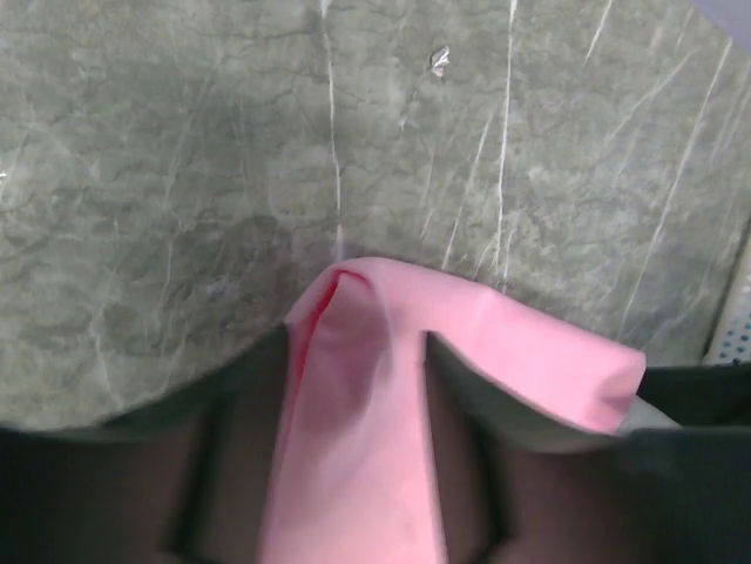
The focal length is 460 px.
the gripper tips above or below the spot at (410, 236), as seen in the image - below
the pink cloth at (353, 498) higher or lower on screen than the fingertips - lower
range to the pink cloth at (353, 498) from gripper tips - 8 cm
